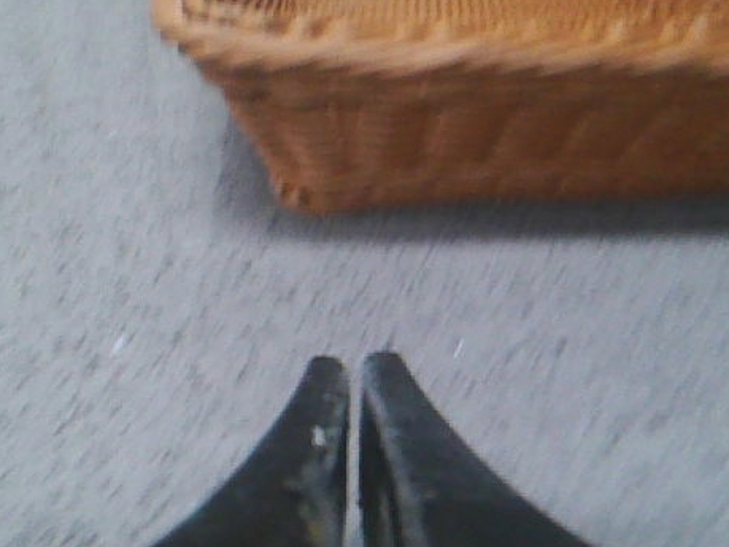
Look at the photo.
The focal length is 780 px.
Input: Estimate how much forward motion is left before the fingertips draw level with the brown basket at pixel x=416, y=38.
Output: About 3.8 inches.
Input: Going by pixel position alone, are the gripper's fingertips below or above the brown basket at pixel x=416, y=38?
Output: Below.
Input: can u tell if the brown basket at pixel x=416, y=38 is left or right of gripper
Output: Right.
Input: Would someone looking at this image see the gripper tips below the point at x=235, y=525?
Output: No.
